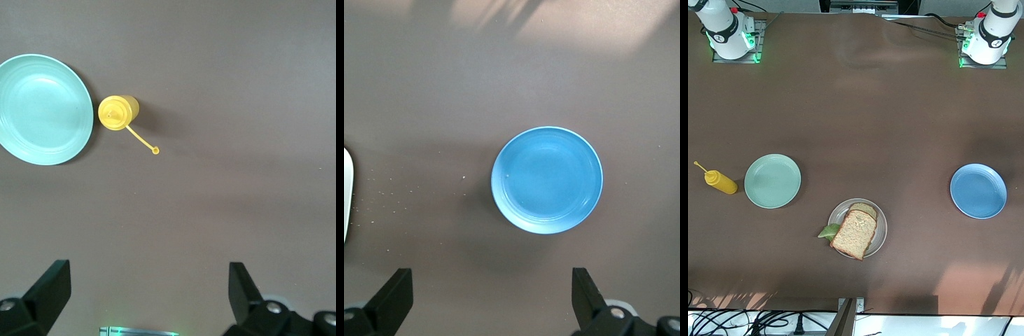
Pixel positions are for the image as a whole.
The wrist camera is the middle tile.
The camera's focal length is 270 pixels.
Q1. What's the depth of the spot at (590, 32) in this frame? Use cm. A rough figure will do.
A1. Maybe 46 cm.

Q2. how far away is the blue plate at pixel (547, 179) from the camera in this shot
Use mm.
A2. 501 mm from the camera.

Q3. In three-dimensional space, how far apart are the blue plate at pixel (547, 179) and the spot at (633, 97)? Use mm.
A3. About 211 mm, straight-line.

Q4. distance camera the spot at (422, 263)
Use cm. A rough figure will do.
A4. The spot at (422, 263) sits about 54 cm away.

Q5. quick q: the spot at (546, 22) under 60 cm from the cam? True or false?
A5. True.

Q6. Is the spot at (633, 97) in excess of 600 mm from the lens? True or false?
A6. False.

